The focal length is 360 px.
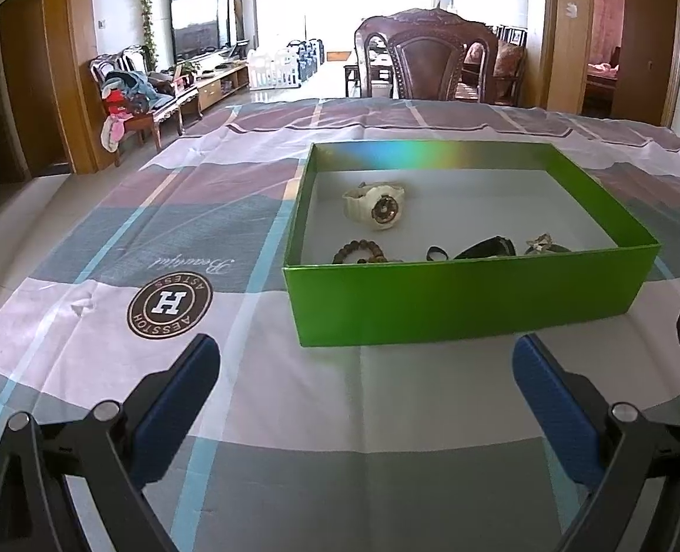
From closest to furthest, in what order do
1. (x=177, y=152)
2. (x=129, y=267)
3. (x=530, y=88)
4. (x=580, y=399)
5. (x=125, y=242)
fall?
1. (x=580, y=399)
2. (x=129, y=267)
3. (x=125, y=242)
4. (x=177, y=152)
5. (x=530, y=88)

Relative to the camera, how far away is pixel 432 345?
0.247 meters

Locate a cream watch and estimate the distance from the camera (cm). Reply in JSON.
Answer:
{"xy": [376, 207], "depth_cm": 33.8}

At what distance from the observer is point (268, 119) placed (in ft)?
2.197

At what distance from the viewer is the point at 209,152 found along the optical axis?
55.3 cm

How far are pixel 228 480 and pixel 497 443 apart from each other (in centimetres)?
15.6

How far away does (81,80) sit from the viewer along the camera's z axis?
2.120 meters

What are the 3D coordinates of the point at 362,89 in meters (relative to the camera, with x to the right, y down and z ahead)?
(0.064, -0.575, 1.012)

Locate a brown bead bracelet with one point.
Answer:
(361, 246)

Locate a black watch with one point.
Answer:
(482, 248)

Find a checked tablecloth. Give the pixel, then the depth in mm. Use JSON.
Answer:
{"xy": [247, 418], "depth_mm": 209}

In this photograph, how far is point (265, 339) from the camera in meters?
0.258

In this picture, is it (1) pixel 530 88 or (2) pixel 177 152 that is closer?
(2) pixel 177 152

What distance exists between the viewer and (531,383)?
0.309ft

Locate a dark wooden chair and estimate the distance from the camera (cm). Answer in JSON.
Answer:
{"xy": [423, 57], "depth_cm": 93.2}

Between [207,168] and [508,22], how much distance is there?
3.188m

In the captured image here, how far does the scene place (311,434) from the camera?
0.201 metres

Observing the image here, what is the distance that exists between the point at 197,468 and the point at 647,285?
405 millimetres

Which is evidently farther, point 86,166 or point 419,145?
point 86,166

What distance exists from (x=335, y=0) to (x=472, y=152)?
5.781 m

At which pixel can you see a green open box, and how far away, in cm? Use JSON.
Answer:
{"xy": [458, 295], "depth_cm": 21.6}

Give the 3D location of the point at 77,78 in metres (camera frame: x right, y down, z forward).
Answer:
(-2.237, -1.525, 2.074)

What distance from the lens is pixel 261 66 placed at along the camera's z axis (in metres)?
4.293
